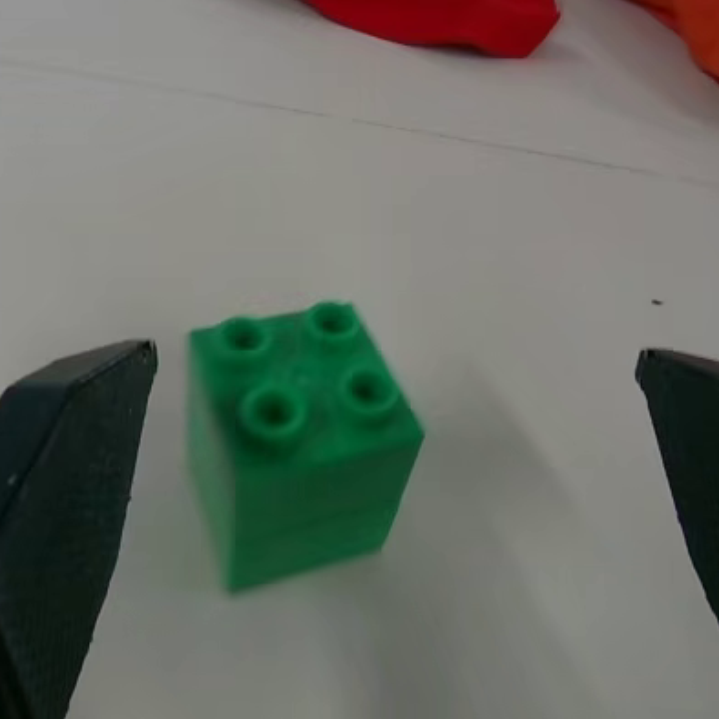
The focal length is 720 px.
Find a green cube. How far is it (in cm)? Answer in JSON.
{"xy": [305, 435], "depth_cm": 10.7}
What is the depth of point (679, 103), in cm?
29.6
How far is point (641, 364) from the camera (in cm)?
10.3
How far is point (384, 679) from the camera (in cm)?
11.3
